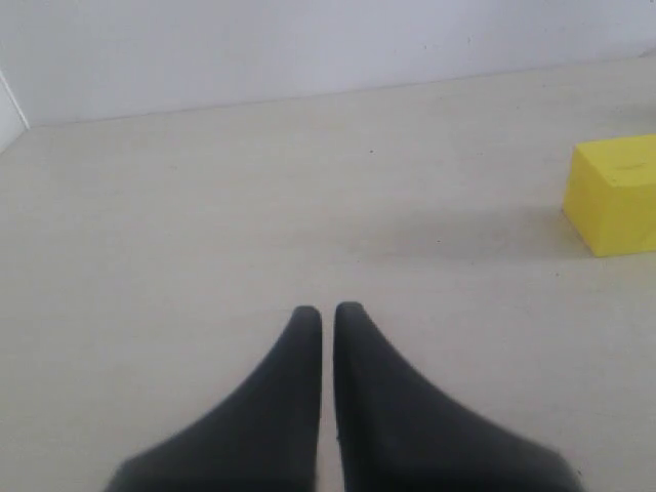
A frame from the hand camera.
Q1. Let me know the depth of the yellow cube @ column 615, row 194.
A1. 13.0 in from the camera.

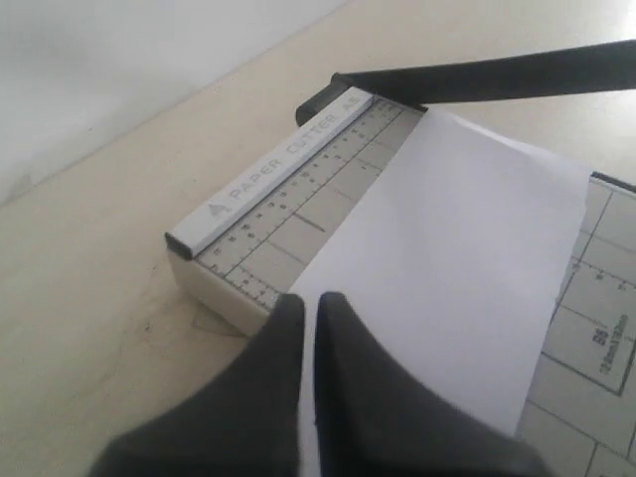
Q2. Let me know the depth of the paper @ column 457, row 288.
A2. 8.9 in from the camera.

